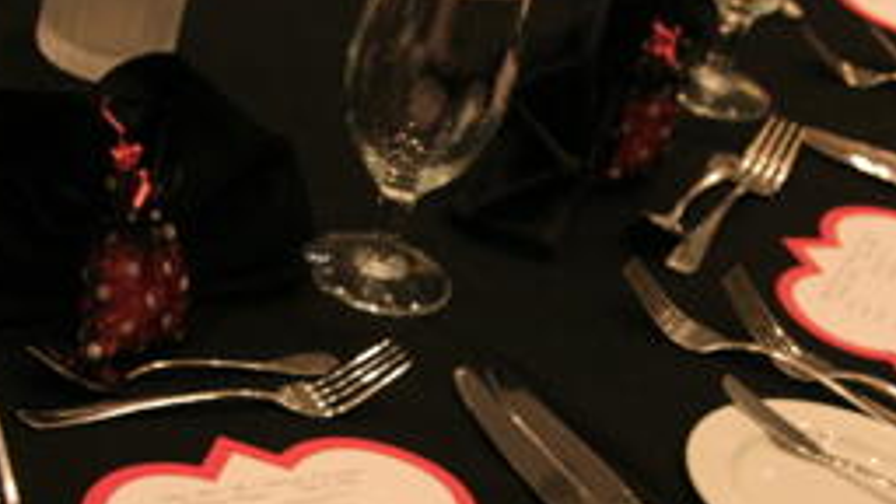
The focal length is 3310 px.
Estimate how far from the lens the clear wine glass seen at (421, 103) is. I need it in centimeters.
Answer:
148.5
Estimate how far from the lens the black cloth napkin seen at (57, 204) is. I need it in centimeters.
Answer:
142.0
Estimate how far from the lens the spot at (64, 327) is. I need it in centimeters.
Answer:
141.8
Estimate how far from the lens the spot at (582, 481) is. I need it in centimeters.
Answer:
141.3
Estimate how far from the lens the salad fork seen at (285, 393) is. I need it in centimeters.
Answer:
141.4
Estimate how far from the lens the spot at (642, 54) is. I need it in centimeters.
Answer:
165.8
